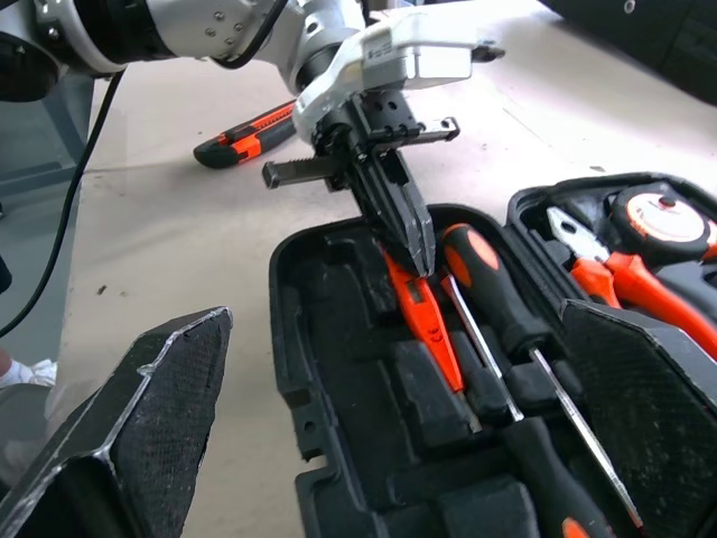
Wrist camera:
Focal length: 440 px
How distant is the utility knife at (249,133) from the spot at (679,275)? About 31.3 centimetres.
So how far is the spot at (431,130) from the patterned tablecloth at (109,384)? The camera can't see the patterned tablecloth from here.
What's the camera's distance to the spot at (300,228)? Roughly 29.9 centimetres from the viewpoint.
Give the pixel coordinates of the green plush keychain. I can't spot any green plush keychain.
